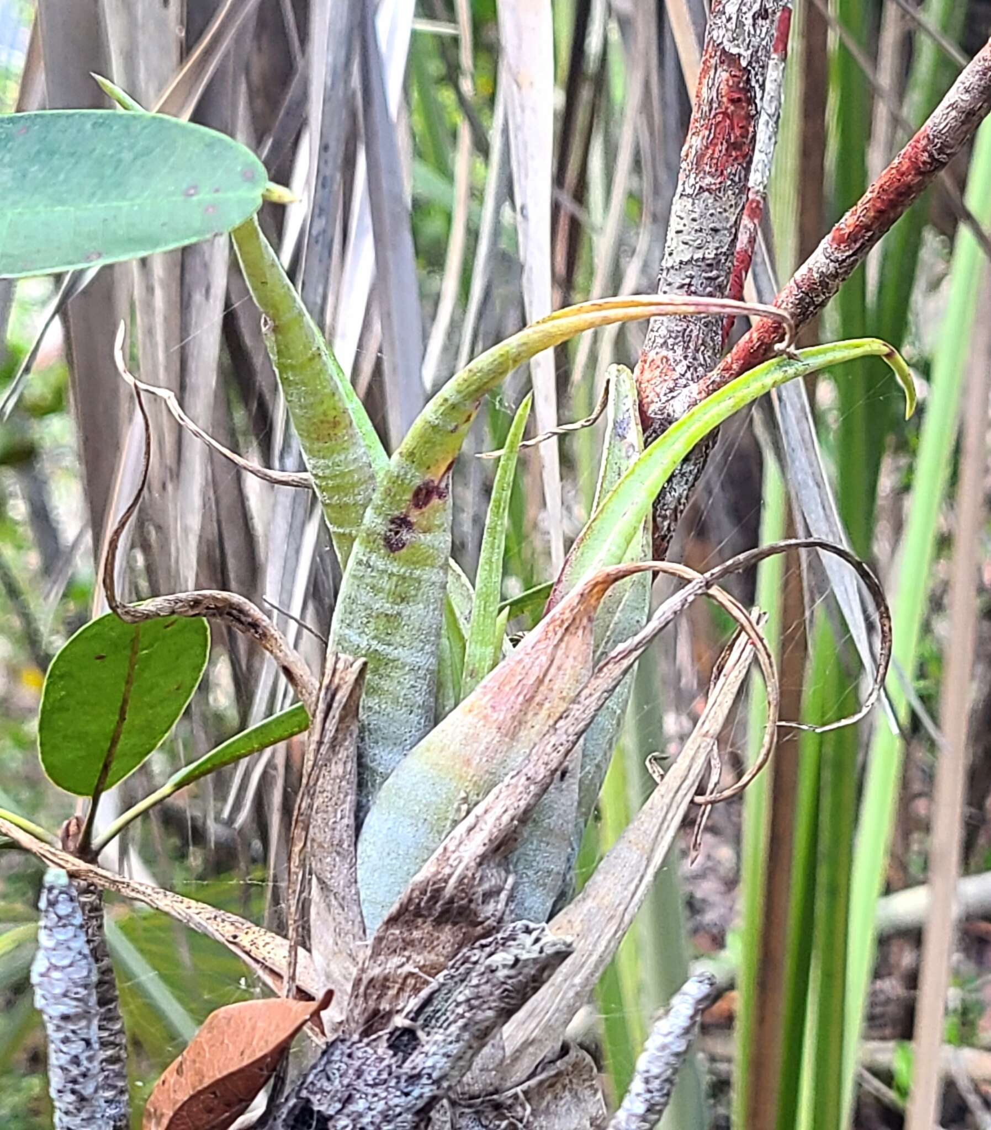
[request] How far away does the oval green leaf located at (117,696) sit from the point where this was shot? Answer in a sentence.
[reply] I'd estimate 37.9 centimetres.
